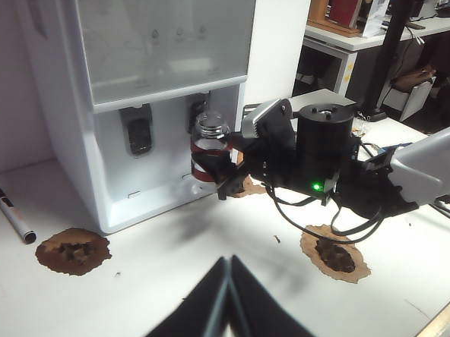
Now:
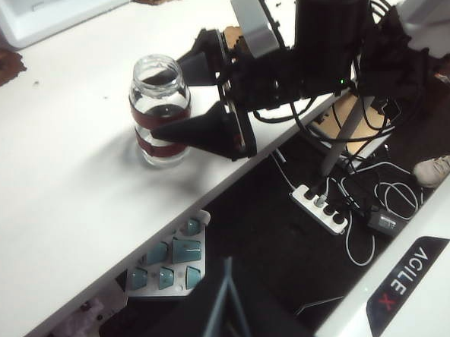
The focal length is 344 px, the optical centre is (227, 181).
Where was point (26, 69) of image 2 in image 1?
[110, 257]
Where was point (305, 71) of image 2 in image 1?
moved
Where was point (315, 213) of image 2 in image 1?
out of view
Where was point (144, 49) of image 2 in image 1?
[225, 244]
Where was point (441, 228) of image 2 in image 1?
out of view
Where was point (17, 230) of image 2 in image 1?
out of view
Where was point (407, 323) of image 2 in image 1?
out of view
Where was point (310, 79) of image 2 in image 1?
moved
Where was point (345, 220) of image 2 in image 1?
out of view
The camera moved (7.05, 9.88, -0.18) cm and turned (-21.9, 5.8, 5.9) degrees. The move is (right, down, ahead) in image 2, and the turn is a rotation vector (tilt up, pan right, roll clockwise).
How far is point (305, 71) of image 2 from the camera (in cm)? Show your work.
Match in image 1: it moved, so can't triangulate
Depth by eye ≈ 32.2 cm
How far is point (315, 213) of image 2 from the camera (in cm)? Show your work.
Match in image 1: out of view, so can't triangulate
Depth by eye ≈ 119.6 cm
